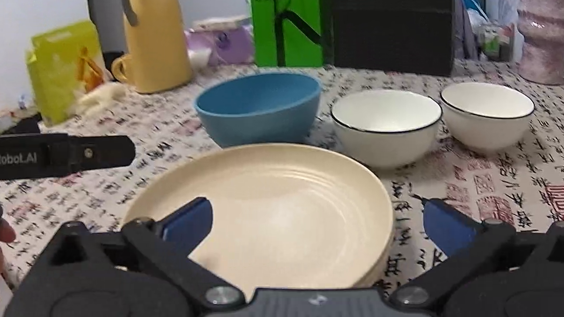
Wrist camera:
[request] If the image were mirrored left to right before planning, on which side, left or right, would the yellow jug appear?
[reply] right
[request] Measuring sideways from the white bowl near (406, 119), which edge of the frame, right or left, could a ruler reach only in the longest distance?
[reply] left
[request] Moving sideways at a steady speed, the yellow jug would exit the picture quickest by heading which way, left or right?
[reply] left
